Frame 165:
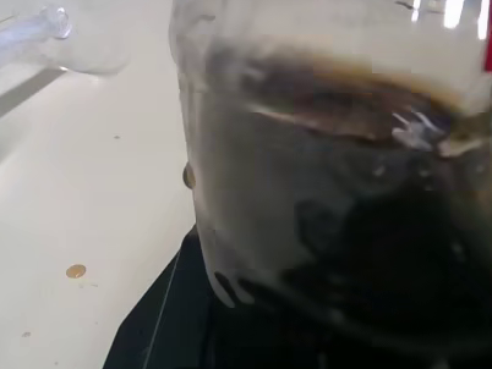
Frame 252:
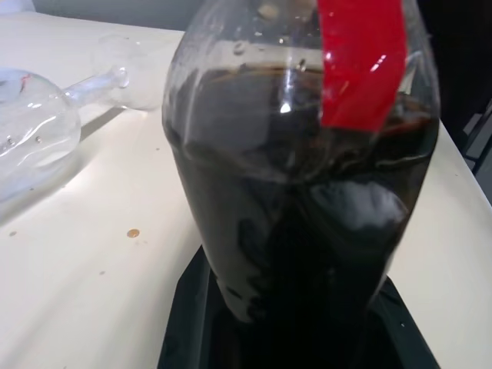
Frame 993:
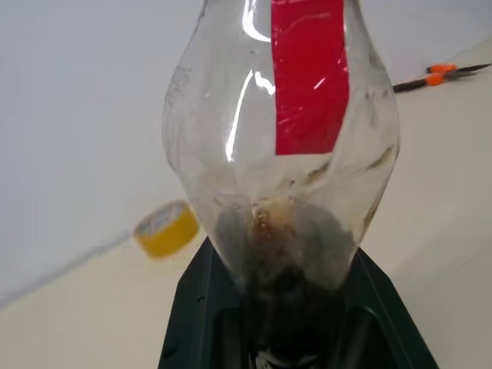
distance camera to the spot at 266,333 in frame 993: 0.065 meters
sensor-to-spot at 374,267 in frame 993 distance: 0.076 meters
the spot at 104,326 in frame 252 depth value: 0.125 meters
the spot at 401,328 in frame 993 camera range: 0.061 meters
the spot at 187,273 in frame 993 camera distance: 0.072 meters
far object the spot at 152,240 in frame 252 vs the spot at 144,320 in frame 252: the spot at 152,240 in frame 252
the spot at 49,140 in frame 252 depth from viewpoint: 0.173 meters
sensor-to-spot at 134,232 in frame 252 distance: 0.167 meters
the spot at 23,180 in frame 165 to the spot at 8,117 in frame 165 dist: 0.053 meters
